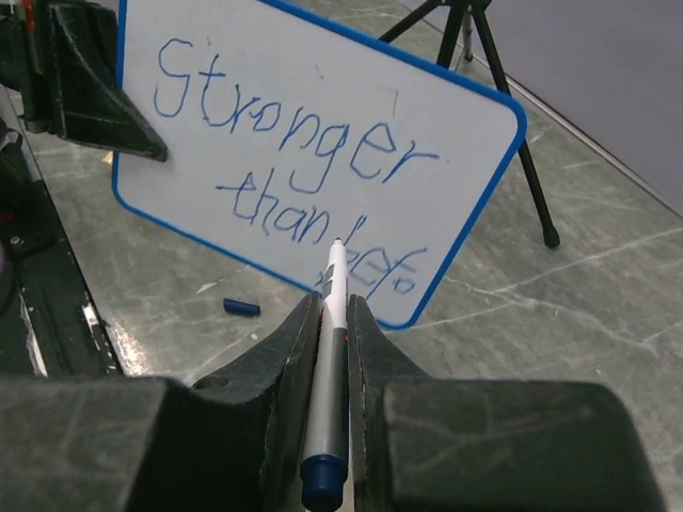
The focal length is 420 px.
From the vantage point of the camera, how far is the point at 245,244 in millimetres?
372

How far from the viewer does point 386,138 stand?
30.2 centimetres

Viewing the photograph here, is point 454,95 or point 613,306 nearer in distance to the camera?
point 454,95

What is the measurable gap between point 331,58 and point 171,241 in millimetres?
344

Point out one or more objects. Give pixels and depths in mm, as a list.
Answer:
- marker [333,321]: 133 mm

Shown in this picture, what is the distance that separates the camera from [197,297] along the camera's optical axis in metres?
0.49

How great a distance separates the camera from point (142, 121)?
33.5cm

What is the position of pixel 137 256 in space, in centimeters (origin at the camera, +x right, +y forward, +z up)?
(-26.2, 51.5, -0.4)

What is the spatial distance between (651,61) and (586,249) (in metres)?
0.27

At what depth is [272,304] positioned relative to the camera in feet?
1.61

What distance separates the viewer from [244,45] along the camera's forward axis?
0.964 ft

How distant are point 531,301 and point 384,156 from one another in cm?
31.0

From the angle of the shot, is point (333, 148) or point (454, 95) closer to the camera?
point (454, 95)

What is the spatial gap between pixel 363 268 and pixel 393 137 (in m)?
0.11

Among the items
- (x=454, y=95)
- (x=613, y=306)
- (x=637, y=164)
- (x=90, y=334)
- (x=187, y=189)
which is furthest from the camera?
(x=637, y=164)

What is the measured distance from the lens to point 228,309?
48.0cm

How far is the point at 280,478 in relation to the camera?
0.237 ft

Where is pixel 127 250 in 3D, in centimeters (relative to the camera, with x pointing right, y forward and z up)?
(-27.6, 51.9, 0.4)
